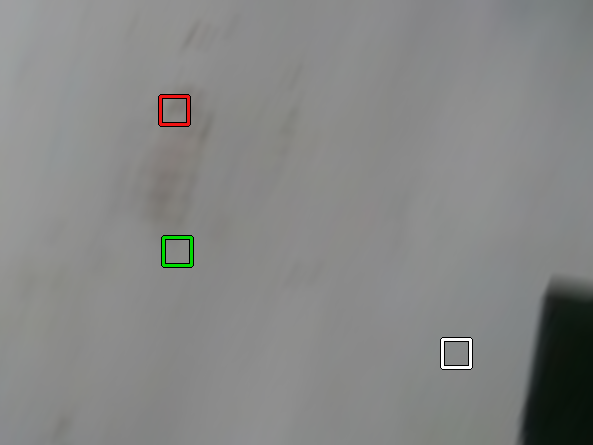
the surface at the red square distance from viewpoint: 358 mm
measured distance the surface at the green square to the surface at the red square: 73 mm
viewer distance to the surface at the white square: 352 mm
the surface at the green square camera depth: 352 mm
